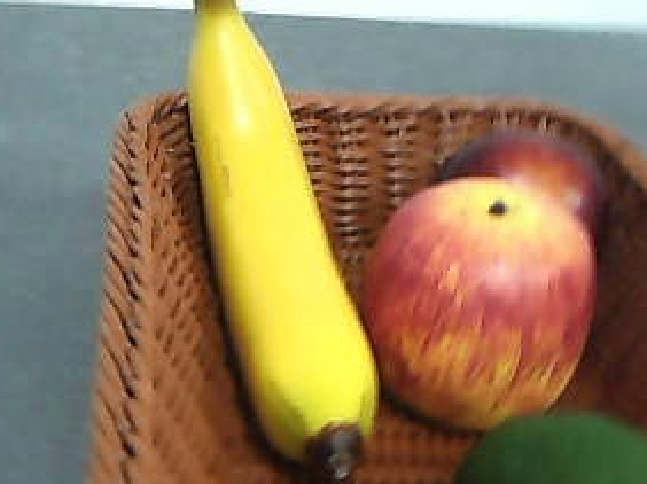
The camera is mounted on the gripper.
[request] Find the distance between the spot at (326,409) and the camera. (in cm)
[reply] 27.4cm
[request] Range to the spot at (164,303)? (in cm)
[reply] 29.0cm
[request] Give the depth of the spot at (322,287) relative to the camera. (in cm)
[reply] 30.8cm
[request] Which is further into the scene, the spot at (441,432) or the spot at (499,134)?
[reply] the spot at (499,134)
[request] How far does the spot at (386,299) lie from the point of view of this shot? (in cm)
[reply] 31.4cm
[request] Checking: how far is the spot at (118,356) from the spot at (326,409)? (in cm)
[reply] 5.8cm
[request] need distance the spot at (322,287) to the spot at (386,299)
(in cm)
[reply] 2.1cm
